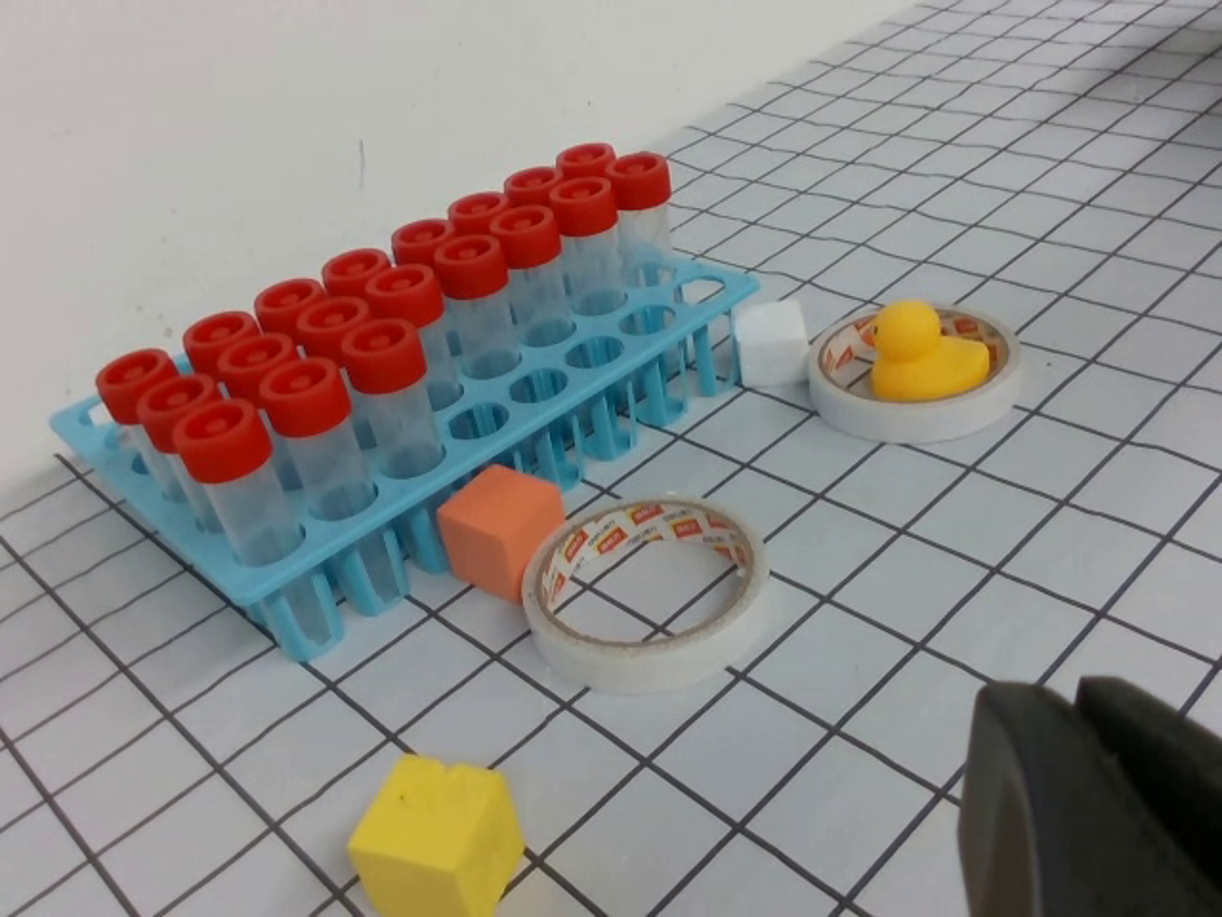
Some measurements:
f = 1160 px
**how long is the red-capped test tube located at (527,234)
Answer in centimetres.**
The estimate for the length of the red-capped test tube located at (527,234) is 6.1 centimetres.

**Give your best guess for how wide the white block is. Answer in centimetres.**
Side to side, the width of the white block is about 3.3 centimetres.

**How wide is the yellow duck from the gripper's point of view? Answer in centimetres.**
The real width of the yellow duck is roughly 4.7 centimetres.

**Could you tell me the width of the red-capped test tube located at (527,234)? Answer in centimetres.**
For the red-capped test tube located at (527,234), the width is 2.3 centimetres.

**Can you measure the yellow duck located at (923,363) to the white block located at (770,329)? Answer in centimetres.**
The straight-line distance between the yellow duck located at (923,363) and the white block located at (770,329) is 7.6 centimetres.

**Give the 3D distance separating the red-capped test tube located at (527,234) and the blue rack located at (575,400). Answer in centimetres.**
In the real scene, the red-capped test tube located at (527,234) and the blue rack located at (575,400) are separated by 7.1 centimetres, point to point.

